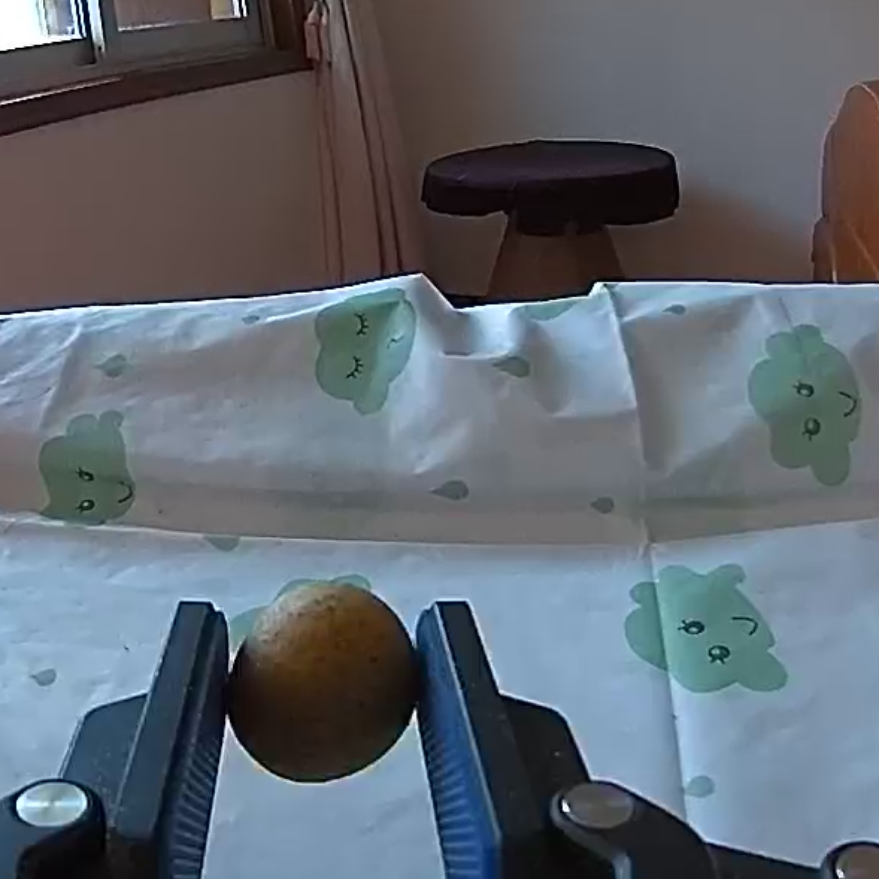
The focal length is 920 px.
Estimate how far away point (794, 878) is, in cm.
6.7
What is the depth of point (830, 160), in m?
1.632
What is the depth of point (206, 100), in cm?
197.2
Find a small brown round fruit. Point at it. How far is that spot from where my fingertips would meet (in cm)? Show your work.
Where the fingertips would meet: pixel (319, 644), depth ≈ 12.9 cm
Small brown round fruit: pixel (321, 694), depth ≈ 10.9 cm
Forward = object depth - fingertip depth = 10.9 - 12.9 = -2.0 cm
Right of the fingertips ≈ 0.0 cm
Down from the fingertips ≈ 0.1 cm
Total distance = √(forward² + right² + down²) = √((-2.0)² + 0.0² + 0.1²) = 2.0 cm
